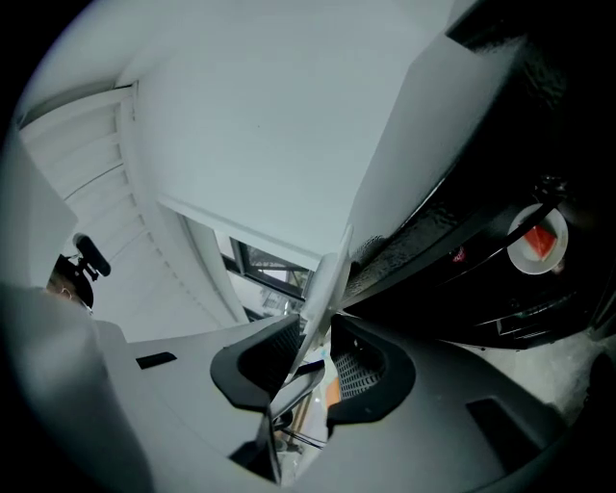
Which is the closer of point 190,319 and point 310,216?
point 310,216

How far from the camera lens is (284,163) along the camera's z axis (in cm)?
44.9

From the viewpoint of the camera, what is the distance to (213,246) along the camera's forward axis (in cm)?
131.0

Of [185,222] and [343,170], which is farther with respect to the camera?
[185,222]

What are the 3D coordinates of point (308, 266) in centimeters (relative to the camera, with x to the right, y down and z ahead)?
(-3.3, 11.1, 72.0)

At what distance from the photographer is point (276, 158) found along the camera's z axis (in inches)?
17.50

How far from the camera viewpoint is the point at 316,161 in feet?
1.373

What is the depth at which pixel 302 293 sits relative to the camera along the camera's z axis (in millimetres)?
1476

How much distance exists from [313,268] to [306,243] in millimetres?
143

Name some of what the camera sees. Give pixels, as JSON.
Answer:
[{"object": "small white dish", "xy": [524, 251]}]

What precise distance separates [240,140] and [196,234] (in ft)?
4.342

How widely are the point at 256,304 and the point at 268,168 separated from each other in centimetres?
223.0

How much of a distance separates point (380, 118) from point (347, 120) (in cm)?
8.7

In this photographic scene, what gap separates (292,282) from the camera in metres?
1.502

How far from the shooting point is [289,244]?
2.282ft

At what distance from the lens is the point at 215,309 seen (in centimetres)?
239.7

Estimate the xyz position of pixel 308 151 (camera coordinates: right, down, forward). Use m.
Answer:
(-0.021, -0.286, 0.405)

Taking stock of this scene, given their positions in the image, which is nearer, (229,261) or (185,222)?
(185,222)
